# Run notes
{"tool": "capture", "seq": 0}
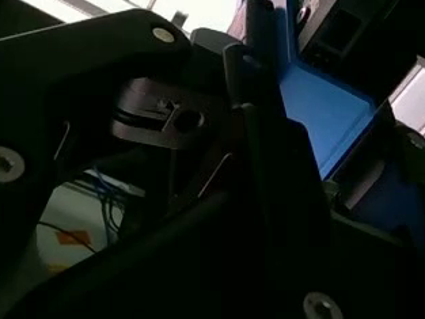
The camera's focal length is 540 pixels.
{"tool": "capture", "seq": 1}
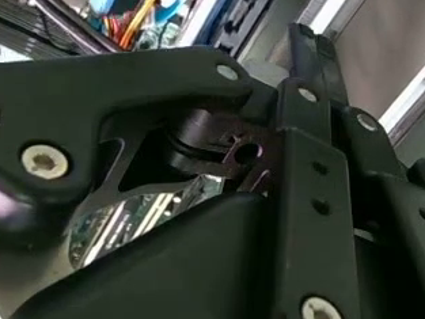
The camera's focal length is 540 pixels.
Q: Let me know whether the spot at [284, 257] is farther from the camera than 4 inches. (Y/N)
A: N
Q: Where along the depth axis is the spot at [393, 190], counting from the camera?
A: 3.9 inches
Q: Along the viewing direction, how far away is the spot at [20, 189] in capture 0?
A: 2.8 inches
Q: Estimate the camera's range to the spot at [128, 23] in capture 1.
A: 11.3 inches
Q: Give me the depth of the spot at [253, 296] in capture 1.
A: 2.9 inches
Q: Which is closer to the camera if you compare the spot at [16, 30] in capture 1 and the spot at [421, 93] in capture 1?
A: The spot at [421, 93] in capture 1
